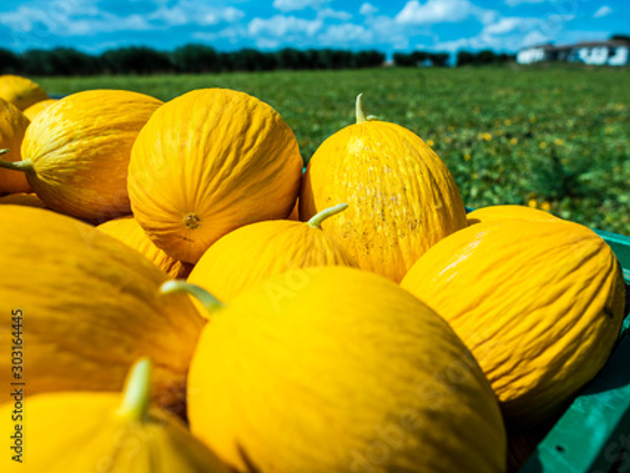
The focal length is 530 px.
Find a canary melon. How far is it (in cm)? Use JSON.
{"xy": [528, 308], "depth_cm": 43.0}
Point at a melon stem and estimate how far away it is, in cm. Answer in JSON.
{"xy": [136, 392], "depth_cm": 28.9}
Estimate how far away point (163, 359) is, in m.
0.382
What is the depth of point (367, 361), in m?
0.320
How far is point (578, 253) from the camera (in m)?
0.450
